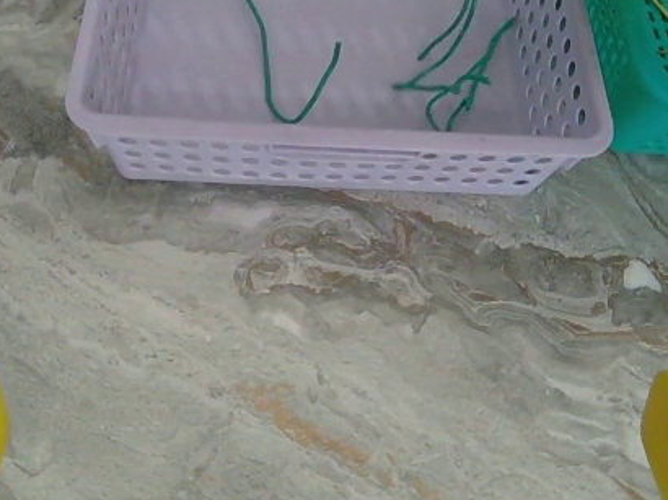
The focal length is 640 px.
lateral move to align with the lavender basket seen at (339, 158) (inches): right by 0.3
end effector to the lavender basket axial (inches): 8.4
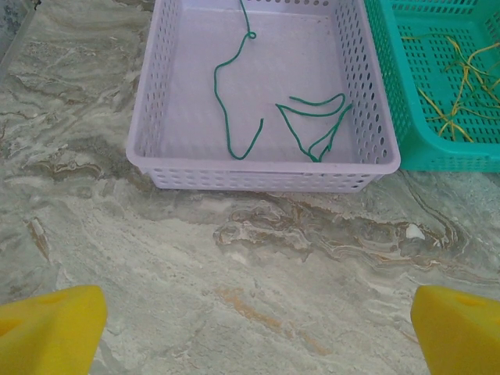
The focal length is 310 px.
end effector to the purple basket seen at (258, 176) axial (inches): 8.2
